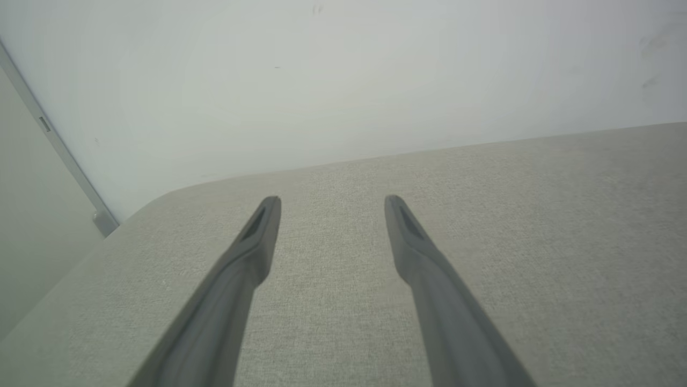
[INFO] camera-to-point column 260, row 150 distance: 67cm
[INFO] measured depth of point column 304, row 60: 56cm
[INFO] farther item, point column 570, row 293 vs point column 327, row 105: point column 327, row 105
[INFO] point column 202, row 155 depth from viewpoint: 69cm
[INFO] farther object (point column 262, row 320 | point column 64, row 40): point column 64, row 40
